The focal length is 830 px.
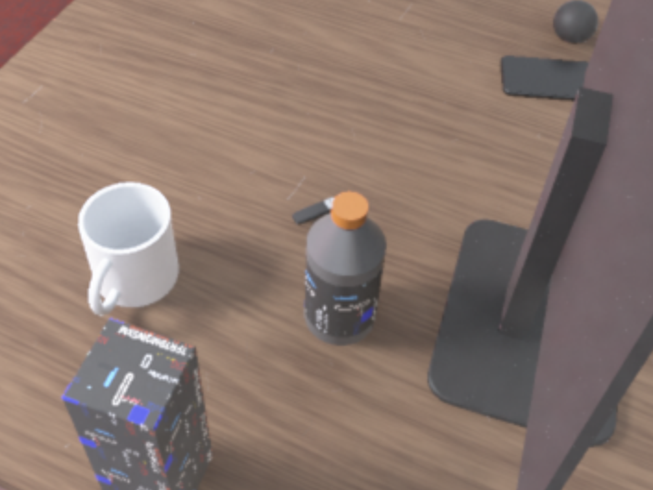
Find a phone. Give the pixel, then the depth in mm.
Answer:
(542, 78), 1030 mm

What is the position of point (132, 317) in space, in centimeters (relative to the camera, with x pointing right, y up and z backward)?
(-18.8, -6.9, -81.2)

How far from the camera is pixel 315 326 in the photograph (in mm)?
794

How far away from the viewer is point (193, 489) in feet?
2.29

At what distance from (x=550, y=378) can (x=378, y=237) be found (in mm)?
198

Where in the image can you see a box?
(143, 420)

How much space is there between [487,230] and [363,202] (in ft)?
0.77

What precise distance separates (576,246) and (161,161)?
49.4 cm

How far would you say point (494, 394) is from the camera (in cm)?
76.8

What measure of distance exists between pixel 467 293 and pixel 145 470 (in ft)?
1.20

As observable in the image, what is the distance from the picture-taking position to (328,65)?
3.418ft

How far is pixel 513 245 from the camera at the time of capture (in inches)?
34.24

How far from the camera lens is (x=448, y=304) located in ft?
2.70

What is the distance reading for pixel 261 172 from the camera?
92.9 cm

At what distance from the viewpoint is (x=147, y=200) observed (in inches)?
31.84

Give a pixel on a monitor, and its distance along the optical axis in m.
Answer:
[594,215], 0.570 m

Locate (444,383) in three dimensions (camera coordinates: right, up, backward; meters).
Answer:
(0.107, -0.125, -0.772)

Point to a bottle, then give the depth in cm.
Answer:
[343, 272], 70.8 cm
